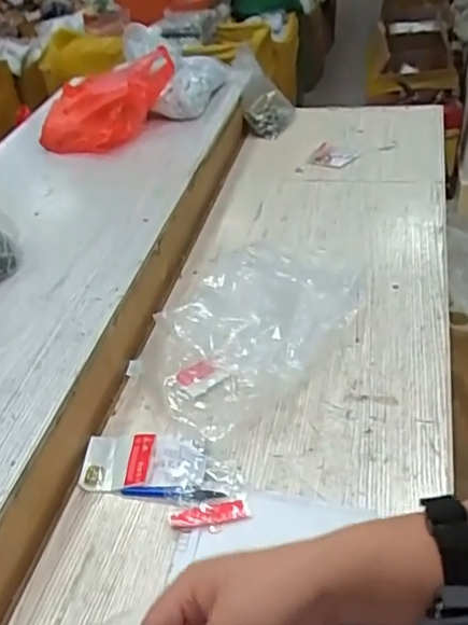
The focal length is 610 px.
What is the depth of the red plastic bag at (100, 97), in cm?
132.6
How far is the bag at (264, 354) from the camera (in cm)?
87.0
